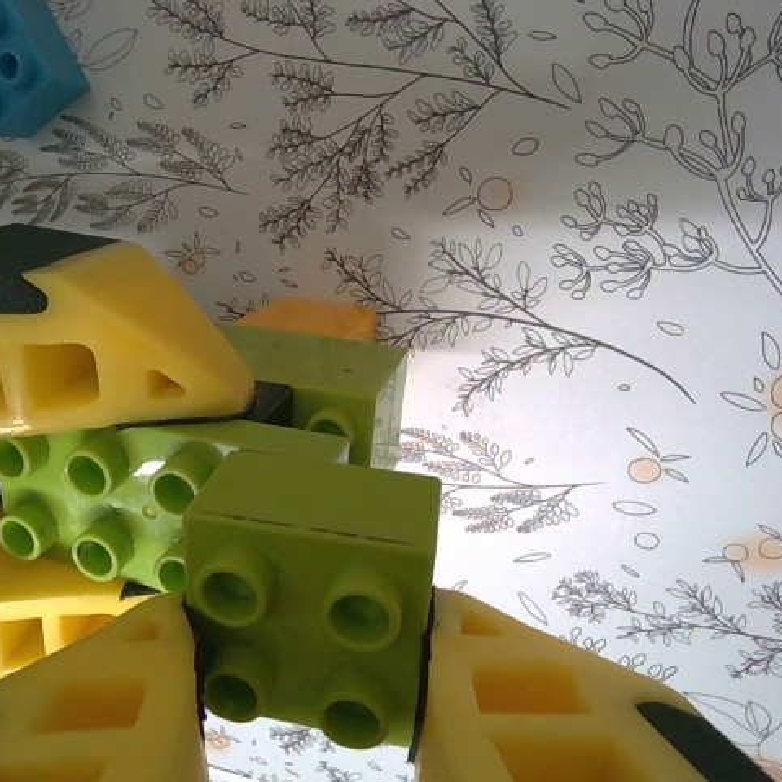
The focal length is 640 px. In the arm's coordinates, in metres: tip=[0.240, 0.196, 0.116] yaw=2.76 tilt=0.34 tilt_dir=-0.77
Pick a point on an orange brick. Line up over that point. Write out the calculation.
Orange brick: pixel (298, 318)
Where the gripper would land: (311, 632)
Error right in the image ≈ -0.033 m
Error up in the image ≈ 0.026 m
Image right, in the arm's axes = (cos(yaw), sin(yaw)) = (cos(2.76), sin(2.76)) = (-0.928, 0.372)
Image up, in the arm's axes = (-sin(yaw), cos(yaw)) = (-0.372, -0.928)
Move = error right × image right + error up × image up = -0.033 × (-0.928, 0.372) + 0.026 × (-0.372, -0.928) = (0.021, -0.036) m
Target = tip + move = (0.240, 0.196) + (0.021, -0.036) = (0.261, 0.160) m
Distance to move = √(0.021² + (-0.036)²) = 0.042 m
Lined up to begin with (within 0.02 m)? 0.042 ≥ 0.02, so no
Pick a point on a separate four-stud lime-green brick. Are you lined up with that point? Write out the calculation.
Separate four-stud lime-green brick: pixel (315, 538)
Where the gripper would land: (311, 632)
Error right in the image ≈ 0.004 m
Error up in the image ≈ 0.022 m
Image right, in the arm's axes = (cos(yaw), sin(yaw)) = (cos(2.76), sin(2.76)) = (-0.928, 0.372)
Image up, in the arm's axes = (-sin(yaw), cos(yaw)) = (-0.372, -0.928)
Move = error right × image right + error up × image up = 0.004 × (-0.928, 0.372) + 0.022 × (-0.372, -0.928) = (-0.012, -0.019) m
Target = tip + move = (0.240, 0.196) + (-0.012, -0.019) = (0.228, 0.177) m
Distance to move = √((-0.012)² + (-0.019)²) = 0.022 m
Lined up (within 0.02 m)? 0.022 ≥ 0.02, so no
